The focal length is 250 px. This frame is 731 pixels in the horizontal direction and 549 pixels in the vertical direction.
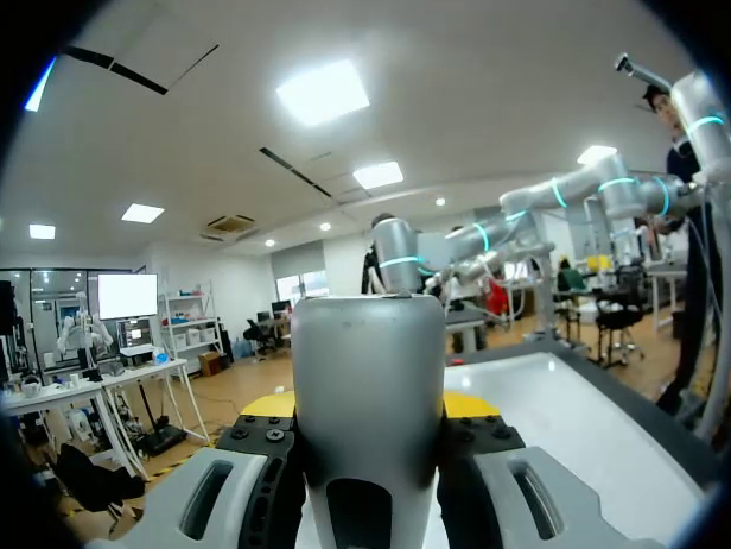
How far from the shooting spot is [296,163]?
2.658 meters

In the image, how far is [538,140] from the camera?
7.965 ft

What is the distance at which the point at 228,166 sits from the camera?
7.551 feet

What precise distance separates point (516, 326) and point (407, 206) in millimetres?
2907

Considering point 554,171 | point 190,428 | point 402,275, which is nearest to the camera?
point 402,275

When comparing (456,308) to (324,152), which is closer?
(456,308)

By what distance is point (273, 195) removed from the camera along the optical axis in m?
3.335

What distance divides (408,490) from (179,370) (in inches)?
187.97

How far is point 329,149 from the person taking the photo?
2532mm

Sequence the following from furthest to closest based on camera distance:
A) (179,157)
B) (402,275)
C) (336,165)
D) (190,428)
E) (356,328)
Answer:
(336,165)
(179,157)
(190,428)
(402,275)
(356,328)

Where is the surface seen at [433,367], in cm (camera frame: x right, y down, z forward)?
(2.1, 2.8, 7.1)

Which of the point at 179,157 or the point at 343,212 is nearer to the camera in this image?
the point at 179,157

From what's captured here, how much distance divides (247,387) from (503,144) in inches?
185.97

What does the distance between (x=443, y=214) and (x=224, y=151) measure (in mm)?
4266

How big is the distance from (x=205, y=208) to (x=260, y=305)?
2.936m

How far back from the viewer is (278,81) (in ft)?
4.532

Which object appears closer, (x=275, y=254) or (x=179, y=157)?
(x=179, y=157)

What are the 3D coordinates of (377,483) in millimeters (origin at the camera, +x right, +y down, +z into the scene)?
(3, 66, 60)

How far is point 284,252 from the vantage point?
18.470 feet

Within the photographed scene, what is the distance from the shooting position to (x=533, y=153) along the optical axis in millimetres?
2784

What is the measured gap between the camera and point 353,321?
2.66 inches

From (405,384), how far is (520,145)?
146.93 inches

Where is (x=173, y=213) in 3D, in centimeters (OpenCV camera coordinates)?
(-280.4, -92.5, 281.5)
